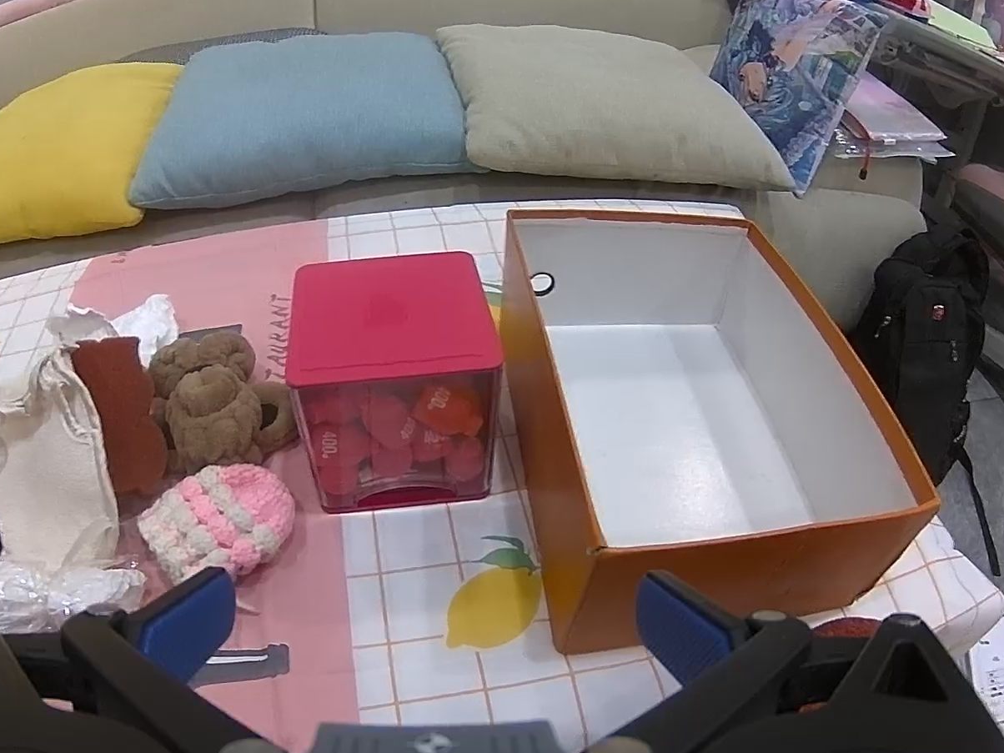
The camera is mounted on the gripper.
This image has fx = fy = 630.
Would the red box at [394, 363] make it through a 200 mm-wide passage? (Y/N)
Y
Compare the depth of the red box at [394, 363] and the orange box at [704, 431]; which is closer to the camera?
The red box sits closer.
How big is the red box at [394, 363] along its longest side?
It comes to about 160 mm.
